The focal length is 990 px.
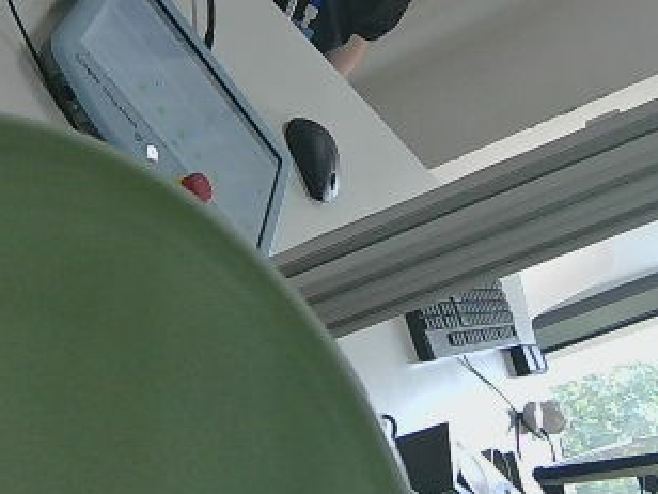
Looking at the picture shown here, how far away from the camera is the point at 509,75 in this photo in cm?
249.7

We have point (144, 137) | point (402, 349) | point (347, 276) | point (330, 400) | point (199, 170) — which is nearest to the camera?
point (330, 400)

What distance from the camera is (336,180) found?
121.1cm

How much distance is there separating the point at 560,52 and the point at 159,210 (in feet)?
7.778

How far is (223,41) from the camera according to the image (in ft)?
3.676

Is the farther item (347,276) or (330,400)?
(347,276)

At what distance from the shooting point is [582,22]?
7.976ft

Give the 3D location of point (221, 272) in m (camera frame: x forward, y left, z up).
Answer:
(0.202, 0.022, -0.005)

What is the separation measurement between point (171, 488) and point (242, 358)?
2.9cm

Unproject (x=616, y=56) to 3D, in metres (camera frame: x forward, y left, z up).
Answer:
(2.369, -0.701, 0.463)

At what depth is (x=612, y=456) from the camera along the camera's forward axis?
111.8 cm

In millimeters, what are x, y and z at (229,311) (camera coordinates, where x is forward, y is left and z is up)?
(202, 20, -13)

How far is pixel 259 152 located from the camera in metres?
1.040

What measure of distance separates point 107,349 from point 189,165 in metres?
0.715

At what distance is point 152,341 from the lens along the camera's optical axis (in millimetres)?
206

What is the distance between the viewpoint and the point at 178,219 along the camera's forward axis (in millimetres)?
202

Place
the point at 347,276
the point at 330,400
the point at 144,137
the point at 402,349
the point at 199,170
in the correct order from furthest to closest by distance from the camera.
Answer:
the point at 402,349 > the point at 199,170 > the point at 144,137 > the point at 347,276 > the point at 330,400

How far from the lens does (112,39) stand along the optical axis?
872 mm

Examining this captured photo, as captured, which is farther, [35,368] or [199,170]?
[199,170]

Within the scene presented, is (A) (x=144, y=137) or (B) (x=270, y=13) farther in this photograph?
(B) (x=270, y=13)

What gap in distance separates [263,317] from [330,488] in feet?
0.116

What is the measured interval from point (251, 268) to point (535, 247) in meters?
0.335

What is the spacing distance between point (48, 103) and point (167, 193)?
641 millimetres
